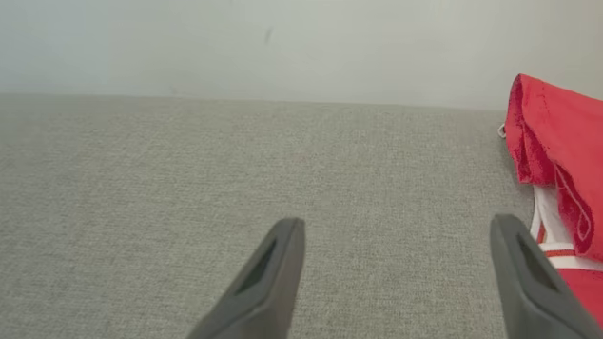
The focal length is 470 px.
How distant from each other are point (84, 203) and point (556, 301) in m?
0.264

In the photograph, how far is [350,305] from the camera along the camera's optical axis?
20.0 centimetres

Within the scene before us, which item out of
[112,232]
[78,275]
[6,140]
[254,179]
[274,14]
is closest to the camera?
[78,275]

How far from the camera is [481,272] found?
8.11 inches

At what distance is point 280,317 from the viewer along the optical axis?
0.287 feet

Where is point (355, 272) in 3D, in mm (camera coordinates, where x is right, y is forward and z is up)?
(25, 215, -48)

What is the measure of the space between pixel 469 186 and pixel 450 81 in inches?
10.86

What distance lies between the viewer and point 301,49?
1.741 ft

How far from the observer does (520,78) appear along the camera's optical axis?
0.973ft

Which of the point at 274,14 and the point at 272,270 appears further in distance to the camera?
the point at 274,14

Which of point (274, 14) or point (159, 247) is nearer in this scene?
point (159, 247)

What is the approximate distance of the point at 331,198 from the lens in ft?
0.868

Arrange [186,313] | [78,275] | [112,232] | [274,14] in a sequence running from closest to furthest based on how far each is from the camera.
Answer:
[186,313] < [78,275] < [112,232] < [274,14]

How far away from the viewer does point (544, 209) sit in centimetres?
22.7

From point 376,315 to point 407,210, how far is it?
0.074 m

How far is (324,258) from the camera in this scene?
22.5 centimetres

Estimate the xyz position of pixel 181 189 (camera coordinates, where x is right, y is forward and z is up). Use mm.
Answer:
(-66, 286, -12)

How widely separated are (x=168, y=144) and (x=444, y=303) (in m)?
0.218

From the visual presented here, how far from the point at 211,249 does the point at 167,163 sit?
9.2 cm

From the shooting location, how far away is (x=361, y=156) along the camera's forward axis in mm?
302

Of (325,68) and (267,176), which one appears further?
(325,68)

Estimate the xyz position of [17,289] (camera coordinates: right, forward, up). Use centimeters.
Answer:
(-12.3, 23.1, -5.4)

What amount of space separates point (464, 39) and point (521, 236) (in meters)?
0.437
